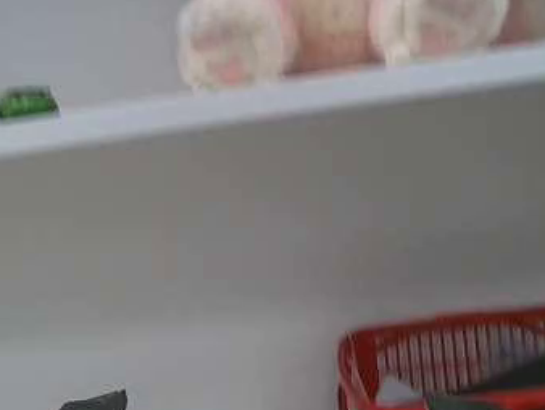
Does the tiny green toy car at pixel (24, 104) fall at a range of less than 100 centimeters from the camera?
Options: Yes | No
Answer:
Yes
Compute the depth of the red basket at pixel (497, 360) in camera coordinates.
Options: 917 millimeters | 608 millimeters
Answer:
608 millimeters
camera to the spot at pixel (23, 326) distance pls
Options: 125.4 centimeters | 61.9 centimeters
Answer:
61.9 centimeters
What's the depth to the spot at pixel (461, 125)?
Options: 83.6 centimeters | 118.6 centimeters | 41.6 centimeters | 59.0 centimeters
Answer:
59.0 centimeters
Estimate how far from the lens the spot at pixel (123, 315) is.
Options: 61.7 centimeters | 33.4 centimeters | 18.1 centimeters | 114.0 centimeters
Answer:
61.7 centimeters
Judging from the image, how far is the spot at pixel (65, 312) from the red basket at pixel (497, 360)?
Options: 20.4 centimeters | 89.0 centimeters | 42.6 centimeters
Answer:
42.6 centimeters
